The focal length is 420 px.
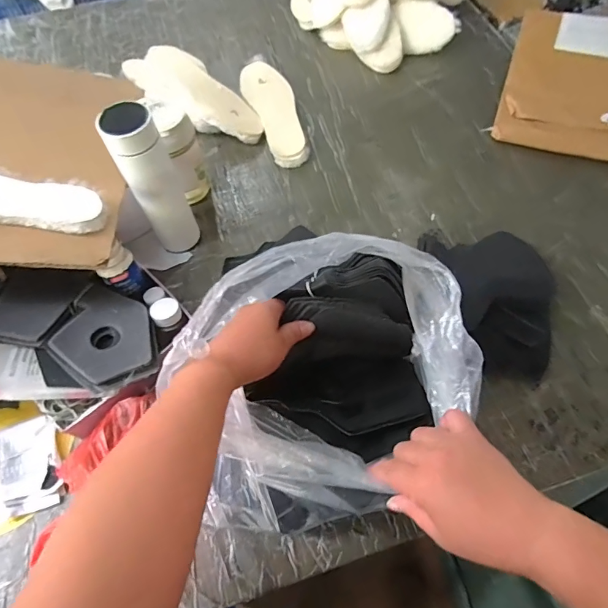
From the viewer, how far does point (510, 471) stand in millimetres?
321

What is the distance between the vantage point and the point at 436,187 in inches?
27.57

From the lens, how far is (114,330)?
1.732 ft

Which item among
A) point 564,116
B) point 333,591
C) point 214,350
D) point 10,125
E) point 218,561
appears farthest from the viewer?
point 333,591

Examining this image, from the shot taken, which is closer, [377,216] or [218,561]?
[218,561]

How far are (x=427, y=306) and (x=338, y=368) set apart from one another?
12.4 centimetres

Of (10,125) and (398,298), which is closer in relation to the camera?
(398,298)

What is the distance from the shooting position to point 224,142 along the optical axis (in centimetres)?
77.4

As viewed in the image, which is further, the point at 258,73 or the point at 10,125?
the point at 258,73

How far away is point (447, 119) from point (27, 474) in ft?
2.783

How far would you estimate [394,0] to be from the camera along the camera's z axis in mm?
819

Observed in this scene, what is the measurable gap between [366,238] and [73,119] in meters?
0.605

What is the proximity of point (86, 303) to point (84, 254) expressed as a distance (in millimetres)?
89

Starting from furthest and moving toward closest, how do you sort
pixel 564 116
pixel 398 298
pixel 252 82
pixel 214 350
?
pixel 252 82 → pixel 564 116 → pixel 398 298 → pixel 214 350

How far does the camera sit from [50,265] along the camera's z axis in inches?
18.05

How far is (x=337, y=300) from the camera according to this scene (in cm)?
43.8

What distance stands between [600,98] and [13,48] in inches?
44.91

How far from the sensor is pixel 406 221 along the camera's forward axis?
26.80 inches

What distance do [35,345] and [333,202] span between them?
478mm

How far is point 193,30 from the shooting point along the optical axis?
91.9 centimetres

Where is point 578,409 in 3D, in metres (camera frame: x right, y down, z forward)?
(0.348, 0.134, 0.533)

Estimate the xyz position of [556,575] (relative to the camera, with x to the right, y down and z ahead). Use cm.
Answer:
(16.4, 17.6, 27.4)

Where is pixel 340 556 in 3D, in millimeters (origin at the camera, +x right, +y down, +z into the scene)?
(41, 283, 471)
